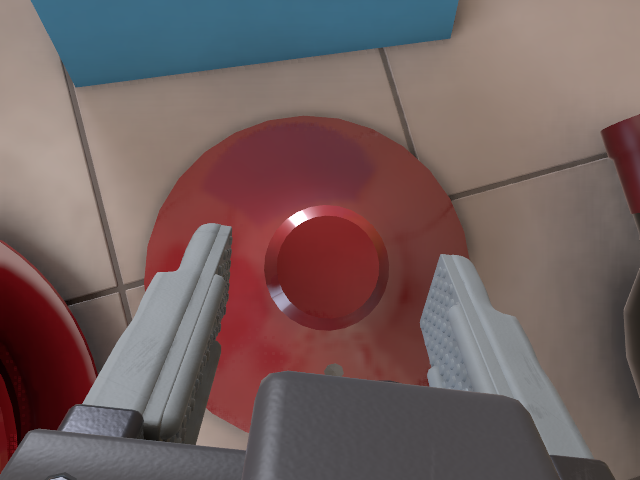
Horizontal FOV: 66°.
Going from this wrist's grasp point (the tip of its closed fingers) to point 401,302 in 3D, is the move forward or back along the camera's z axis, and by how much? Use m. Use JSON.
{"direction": "forward", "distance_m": 0.057}

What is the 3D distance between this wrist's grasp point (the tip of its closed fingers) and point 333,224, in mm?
18

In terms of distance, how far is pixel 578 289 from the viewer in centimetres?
27.3

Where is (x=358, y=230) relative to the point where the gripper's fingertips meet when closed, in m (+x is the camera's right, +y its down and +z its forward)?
(0.009, -0.015, 0.007)

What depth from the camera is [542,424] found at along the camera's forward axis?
0.095 metres

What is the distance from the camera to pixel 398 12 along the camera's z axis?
262 millimetres

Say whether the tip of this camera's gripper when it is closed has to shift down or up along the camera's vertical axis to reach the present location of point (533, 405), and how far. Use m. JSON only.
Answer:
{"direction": "down", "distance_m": 0.022}

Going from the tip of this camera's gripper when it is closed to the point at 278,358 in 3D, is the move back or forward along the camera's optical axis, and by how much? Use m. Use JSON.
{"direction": "forward", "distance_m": 0.052}

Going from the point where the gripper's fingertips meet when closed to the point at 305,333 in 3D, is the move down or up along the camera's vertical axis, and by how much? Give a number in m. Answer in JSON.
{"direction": "down", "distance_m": 0.025}

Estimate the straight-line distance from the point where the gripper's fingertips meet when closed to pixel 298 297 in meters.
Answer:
0.013

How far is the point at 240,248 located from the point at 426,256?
88 mm

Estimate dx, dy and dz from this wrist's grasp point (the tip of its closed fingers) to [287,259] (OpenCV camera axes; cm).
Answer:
(-1.4, -0.5, 0.4)

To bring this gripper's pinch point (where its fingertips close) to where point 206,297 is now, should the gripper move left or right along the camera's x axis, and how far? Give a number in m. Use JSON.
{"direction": "left", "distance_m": 0.031}

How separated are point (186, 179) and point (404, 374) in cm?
14.7

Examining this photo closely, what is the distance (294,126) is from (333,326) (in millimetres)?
129

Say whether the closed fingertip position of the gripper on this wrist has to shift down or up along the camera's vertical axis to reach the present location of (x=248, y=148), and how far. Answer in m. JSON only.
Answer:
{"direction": "up", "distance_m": 0.058}

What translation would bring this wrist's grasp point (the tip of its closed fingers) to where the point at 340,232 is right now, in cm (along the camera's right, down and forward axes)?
(0.3, -1.4, 0.7)

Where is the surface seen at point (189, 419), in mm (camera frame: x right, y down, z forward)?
(-30, 41, 112)

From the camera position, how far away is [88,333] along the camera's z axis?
0.822 feet

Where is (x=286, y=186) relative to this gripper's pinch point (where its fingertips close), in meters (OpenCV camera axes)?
(-0.018, -0.036, 0.059)
